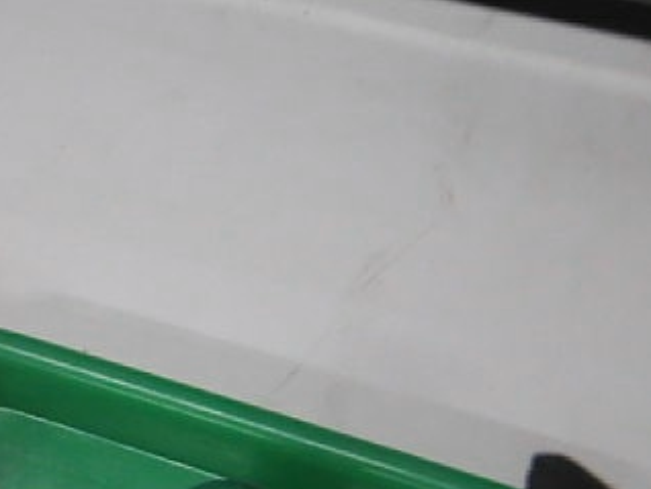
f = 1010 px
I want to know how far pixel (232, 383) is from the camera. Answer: 34.5 cm.
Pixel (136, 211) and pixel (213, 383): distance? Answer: 7.6 cm.
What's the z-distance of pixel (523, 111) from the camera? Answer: 39.1 cm.
